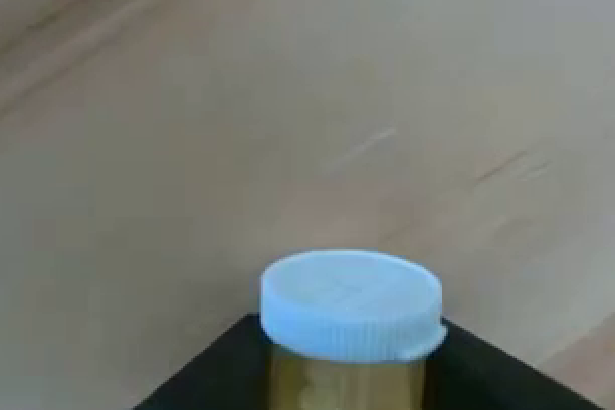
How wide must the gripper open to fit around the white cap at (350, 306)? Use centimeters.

2.6 cm

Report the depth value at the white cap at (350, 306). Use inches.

3.6 in

